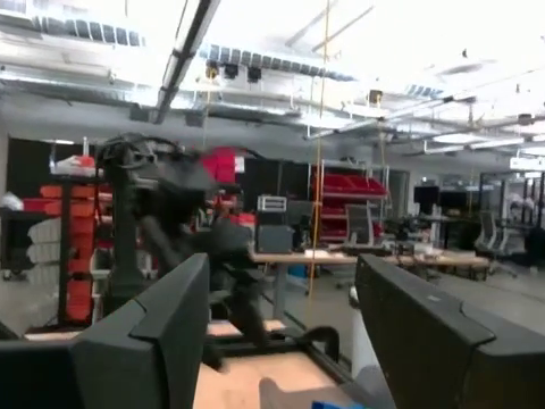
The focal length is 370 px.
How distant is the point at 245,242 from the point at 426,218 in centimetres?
560.3

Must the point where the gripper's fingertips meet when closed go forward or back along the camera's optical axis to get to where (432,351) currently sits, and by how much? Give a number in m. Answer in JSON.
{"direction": "back", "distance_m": 0.039}

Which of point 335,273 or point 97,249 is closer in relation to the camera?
point 97,249

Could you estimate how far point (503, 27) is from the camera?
385.7 centimetres

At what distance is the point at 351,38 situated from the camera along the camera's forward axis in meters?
4.135

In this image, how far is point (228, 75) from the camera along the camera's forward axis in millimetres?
4784

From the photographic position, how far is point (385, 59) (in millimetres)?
4598

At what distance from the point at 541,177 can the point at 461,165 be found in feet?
3.424

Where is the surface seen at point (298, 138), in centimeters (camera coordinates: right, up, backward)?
(37.1, 98.8, -549.4)

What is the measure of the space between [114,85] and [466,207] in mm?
5397

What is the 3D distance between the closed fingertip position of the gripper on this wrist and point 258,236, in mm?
2410

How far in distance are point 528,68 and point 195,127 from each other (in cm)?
418.6

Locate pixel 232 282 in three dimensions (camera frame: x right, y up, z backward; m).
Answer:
(-0.048, -0.092, -0.434)

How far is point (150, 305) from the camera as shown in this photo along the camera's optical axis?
0.071 meters

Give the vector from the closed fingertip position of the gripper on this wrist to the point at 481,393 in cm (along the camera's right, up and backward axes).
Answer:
(2.8, -1.0, 5.1)

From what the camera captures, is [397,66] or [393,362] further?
[397,66]

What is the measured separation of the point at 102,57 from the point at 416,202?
4.734 metres

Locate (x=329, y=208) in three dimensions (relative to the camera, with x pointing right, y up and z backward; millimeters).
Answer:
(788, -55, -5156)

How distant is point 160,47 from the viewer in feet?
12.079

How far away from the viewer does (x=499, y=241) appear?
5753 millimetres

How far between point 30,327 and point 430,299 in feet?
9.762

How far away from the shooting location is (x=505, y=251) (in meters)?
5.733

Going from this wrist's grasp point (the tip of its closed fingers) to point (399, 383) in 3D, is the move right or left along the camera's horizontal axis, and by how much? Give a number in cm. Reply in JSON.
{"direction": "right", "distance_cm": 2.4}

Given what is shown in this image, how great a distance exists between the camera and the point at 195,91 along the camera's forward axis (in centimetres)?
487.1

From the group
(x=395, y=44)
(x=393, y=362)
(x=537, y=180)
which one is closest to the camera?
(x=393, y=362)

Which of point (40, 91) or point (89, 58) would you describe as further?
point (40, 91)

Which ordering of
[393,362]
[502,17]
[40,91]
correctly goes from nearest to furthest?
1. [393,362]
2. [502,17]
3. [40,91]
